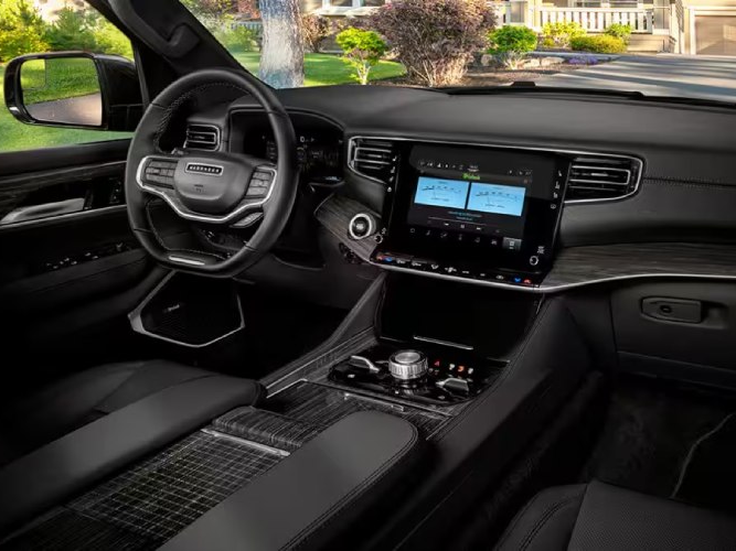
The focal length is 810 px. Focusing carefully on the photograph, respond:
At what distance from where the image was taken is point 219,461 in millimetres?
1406

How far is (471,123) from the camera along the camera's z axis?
2098 mm

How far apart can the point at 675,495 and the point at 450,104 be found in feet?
4.03

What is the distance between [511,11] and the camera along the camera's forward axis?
3141 mm

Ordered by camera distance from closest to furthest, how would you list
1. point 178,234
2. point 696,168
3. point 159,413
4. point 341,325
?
1. point 159,413
2. point 696,168
3. point 341,325
4. point 178,234

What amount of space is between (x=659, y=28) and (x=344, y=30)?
1462 mm

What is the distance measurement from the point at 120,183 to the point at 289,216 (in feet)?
2.71

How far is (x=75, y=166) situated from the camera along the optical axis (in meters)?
2.43

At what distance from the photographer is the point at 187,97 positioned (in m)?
2.19

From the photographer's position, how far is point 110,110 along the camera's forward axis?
2.60 metres

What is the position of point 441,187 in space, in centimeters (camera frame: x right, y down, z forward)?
(19, -22, 206)

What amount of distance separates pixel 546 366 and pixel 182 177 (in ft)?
3.44

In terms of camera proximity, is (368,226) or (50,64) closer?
(368,226)

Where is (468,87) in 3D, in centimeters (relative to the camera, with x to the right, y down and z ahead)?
(33, -62, 265)

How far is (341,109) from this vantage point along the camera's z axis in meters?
2.35

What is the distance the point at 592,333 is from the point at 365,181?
2.44 ft

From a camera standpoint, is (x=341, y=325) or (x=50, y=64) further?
(x=50, y=64)

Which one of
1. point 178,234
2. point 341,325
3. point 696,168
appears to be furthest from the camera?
point 178,234

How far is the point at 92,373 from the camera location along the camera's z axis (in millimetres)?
2303

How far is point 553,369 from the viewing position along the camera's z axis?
1.96 metres

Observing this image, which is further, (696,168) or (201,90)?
(201,90)

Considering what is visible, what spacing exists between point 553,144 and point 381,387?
710mm

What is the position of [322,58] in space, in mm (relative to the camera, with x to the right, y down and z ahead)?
(-196, -942, 3517)
